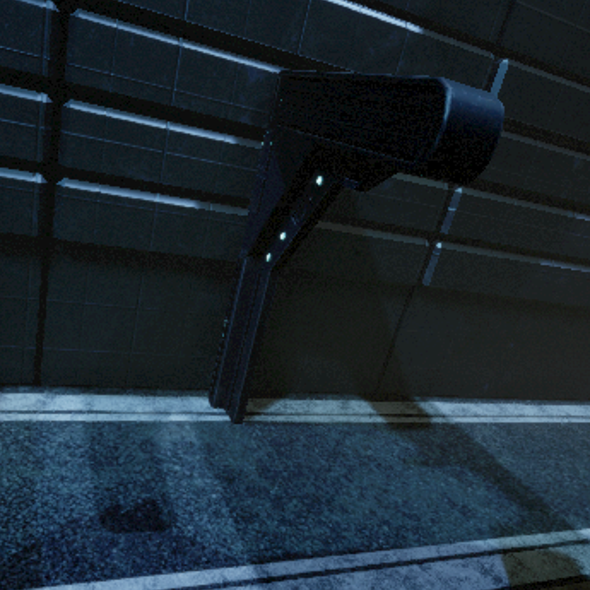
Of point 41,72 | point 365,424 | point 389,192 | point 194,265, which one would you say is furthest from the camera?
point 365,424

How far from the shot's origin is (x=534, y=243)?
33.8 feet

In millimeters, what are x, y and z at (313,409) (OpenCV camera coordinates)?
(301, 2019, 9350)

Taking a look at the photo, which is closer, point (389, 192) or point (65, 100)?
point (65, 100)

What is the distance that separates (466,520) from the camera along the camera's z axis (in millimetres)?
7418

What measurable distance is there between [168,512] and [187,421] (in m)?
2.02

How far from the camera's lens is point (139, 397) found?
27.1ft

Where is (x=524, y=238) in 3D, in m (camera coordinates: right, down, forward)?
(4.01, -0.93, 10.14)

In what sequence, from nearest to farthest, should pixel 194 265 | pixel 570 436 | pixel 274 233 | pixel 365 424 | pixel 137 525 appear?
pixel 137 525 < pixel 274 233 < pixel 194 265 < pixel 365 424 < pixel 570 436

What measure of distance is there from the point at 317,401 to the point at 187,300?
10.1 ft

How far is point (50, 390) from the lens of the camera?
779 centimetres

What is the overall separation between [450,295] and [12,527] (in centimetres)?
795

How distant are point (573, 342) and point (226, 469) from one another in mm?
8590

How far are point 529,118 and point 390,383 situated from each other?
4994 mm

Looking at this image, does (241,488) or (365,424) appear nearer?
(241,488)

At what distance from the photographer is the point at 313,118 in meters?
6.37

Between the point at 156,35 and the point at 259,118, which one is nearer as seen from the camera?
the point at 156,35

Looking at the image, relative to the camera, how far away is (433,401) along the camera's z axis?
11.0m

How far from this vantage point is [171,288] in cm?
806

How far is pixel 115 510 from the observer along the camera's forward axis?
19.2 ft

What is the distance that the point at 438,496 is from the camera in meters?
7.80

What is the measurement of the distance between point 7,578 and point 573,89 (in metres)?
10.3

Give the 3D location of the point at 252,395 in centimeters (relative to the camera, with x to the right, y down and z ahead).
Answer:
(-76, 177, 925)
